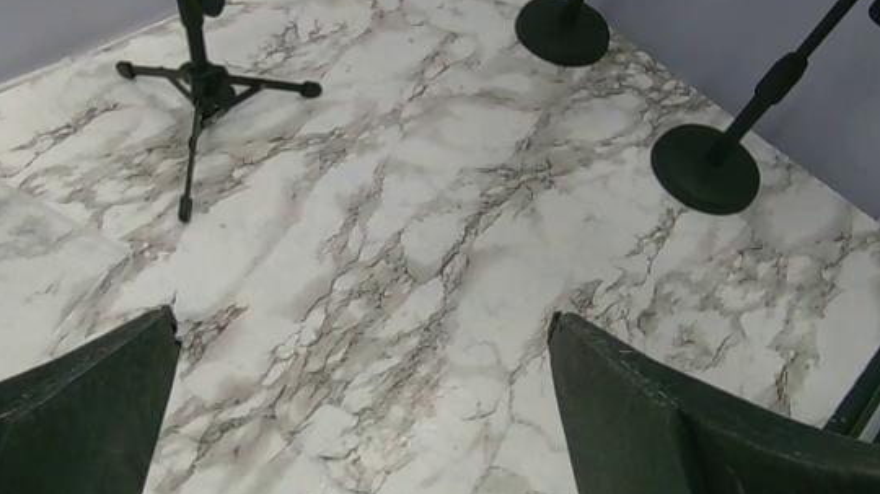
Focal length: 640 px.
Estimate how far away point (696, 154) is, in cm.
64.7
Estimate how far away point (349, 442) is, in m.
0.46
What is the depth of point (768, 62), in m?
0.69
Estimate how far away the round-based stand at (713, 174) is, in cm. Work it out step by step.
True size ≈ 10.7 cm
Edge pixels: (659, 141), (753, 199)
Size in the image = sqrt((753 - 659)^2 + (199 - 141)^2) = 110 px
Distance from the camera = focal length * true size / size in the image = 640 * 10.7 / 110 = 62.3 cm
